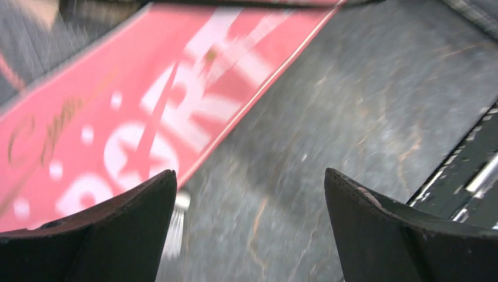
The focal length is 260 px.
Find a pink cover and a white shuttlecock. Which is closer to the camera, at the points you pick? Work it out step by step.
Pink cover: at (128, 117), depth ≈ 32.7 cm
White shuttlecock: at (171, 249), depth ≈ 37.3 cm
Comparison: 32.7 < 37.3
Closer to the camera: pink cover
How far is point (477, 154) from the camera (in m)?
0.363
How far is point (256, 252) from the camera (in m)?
0.375
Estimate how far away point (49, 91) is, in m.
0.325
